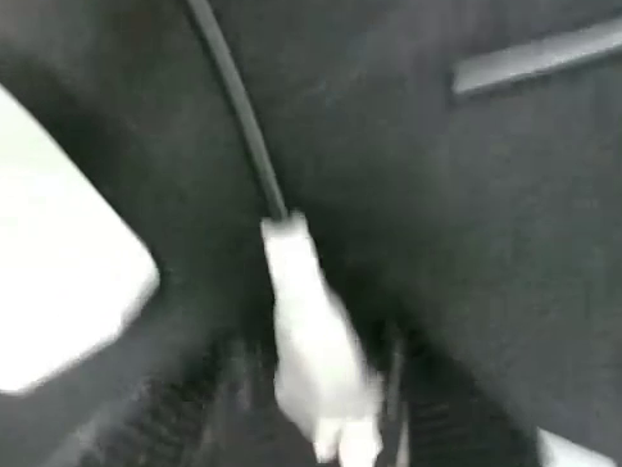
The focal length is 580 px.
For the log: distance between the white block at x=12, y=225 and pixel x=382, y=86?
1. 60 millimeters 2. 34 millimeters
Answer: 1
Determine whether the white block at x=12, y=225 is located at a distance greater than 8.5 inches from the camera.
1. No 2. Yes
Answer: 1
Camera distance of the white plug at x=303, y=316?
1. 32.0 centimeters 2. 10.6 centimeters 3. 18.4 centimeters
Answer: 2
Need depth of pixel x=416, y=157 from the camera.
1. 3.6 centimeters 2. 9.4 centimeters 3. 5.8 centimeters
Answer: 2
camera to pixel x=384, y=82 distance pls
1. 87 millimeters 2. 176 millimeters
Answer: 1
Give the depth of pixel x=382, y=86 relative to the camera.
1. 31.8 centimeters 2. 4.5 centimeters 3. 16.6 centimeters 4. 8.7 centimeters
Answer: 4
